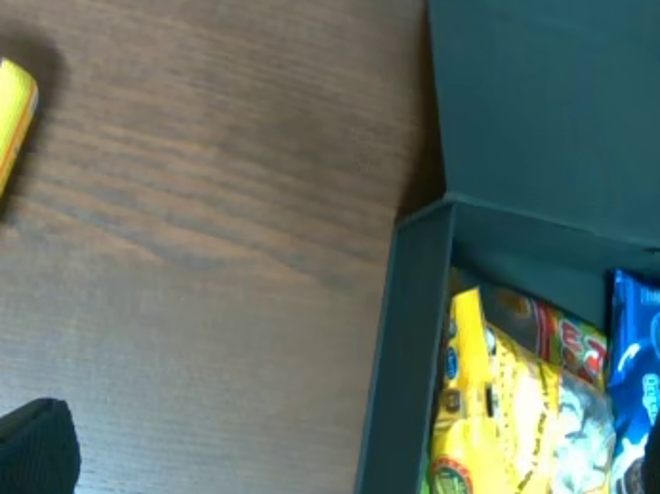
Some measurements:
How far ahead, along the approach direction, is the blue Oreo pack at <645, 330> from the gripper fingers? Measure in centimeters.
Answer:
22.3 cm
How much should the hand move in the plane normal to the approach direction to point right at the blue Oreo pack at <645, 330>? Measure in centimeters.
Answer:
right: 16.9 cm, down: 14.7 cm
